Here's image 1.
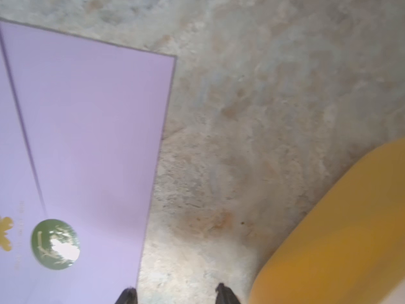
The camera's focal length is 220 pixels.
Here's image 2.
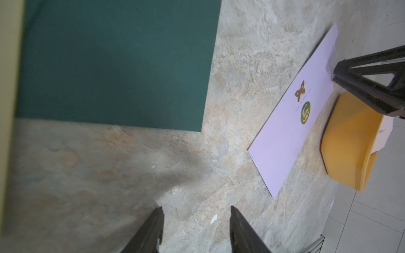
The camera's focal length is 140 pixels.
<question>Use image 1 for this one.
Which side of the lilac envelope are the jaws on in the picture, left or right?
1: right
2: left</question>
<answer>1</answer>
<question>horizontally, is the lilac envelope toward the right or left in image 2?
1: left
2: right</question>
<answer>2</answer>
